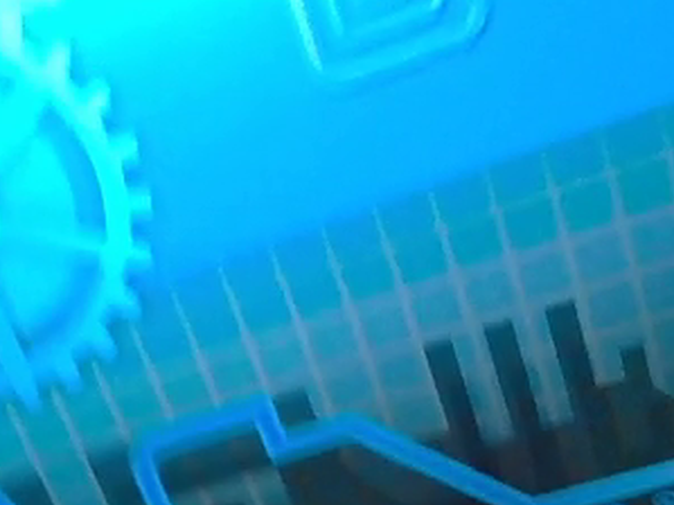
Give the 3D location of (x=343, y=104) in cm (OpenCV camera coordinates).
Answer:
(0.4, -9.4, 59.2)

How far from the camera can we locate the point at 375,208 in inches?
23.88

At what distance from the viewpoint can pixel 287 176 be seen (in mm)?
602

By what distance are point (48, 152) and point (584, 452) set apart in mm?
433

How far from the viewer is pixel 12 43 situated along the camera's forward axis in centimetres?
58.3

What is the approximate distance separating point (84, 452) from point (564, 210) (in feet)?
1.268

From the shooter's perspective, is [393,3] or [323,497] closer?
[393,3]

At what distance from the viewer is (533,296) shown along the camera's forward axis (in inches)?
24.32

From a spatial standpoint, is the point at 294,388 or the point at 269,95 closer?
the point at 269,95

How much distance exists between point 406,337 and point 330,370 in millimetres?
60

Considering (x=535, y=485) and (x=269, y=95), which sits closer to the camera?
(x=269, y=95)

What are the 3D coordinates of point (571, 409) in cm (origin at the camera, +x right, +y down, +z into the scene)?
(16.8, 11.3, 63.2)

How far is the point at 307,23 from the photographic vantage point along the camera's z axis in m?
0.581

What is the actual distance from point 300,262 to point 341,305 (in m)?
0.041

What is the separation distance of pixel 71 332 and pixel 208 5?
0.244 m

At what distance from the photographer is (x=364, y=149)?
1.962ft

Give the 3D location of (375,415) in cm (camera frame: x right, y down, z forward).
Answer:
(2.8, 11.9, 63.5)

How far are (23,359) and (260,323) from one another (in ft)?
0.581

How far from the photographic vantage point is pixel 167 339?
62.6cm

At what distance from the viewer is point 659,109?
1.945 ft

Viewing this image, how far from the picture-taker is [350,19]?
1.904 ft
